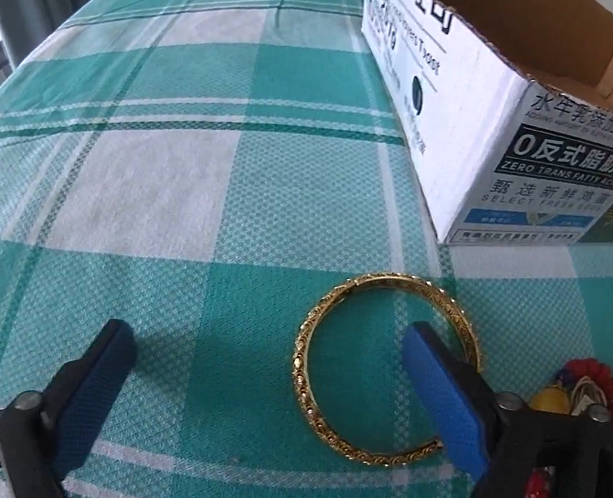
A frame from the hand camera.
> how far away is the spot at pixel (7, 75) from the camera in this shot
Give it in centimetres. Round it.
From where the picture was taken, the spot at pixel (7, 75) is about 110 centimetres away.
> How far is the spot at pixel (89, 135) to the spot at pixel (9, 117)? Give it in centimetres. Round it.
Measured point to point, the spot at pixel (89, 135) and the spot at pixel (9, 117) are 9 centimetres apart.
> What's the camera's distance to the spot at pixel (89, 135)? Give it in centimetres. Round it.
Measured from the camera, the spot at pixel (89, 135) is 16 centimetres away.
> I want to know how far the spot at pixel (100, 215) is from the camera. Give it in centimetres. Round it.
The distance between the lens and the spot at pixel (100, 215) is 14 centimetres.
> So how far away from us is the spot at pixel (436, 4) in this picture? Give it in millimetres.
From the viewpoint of this photo, the spot at pixel (436, 4) is 100 millimetres away.
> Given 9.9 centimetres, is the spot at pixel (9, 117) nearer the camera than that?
No
